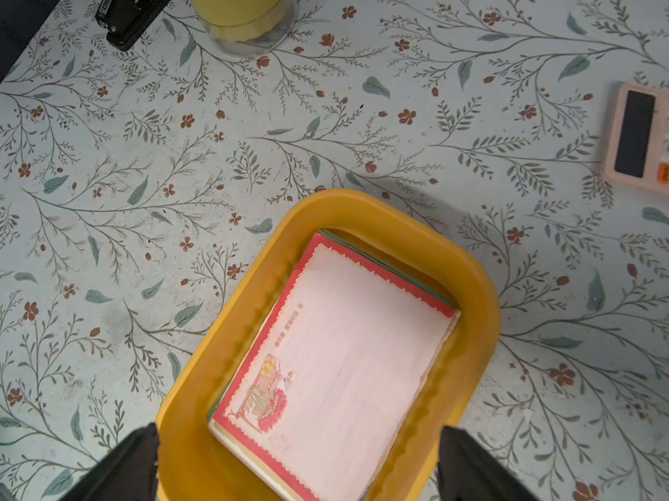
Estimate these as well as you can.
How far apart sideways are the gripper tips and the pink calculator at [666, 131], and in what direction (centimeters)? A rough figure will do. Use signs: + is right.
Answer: +29
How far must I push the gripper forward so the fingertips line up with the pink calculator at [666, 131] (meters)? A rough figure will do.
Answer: 0.23
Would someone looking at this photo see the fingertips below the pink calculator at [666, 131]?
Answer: yes
